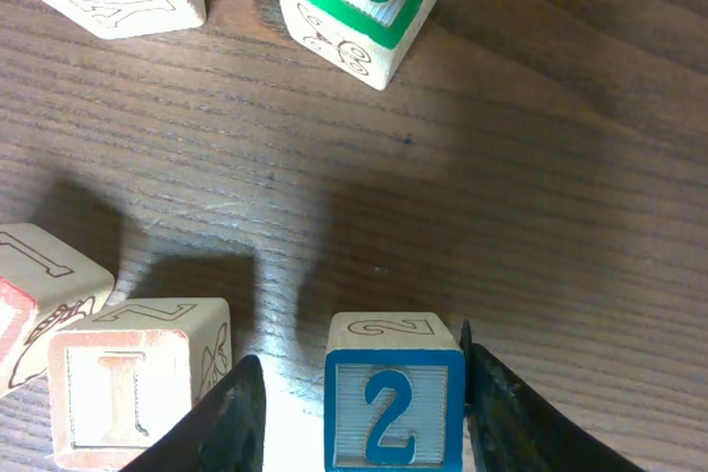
How far do the arm's fingertips sit from the cube located at (140, 359)? Tell me briefly.
=> The fingertips are 4.6 centimeters from the cube located at (140, 359).
How far do the arm's fingertips sit from the block located at (21, 286)? Tell me briefly.
=> The fingertips are 7.4 centimeters from the block located at (21, 286).
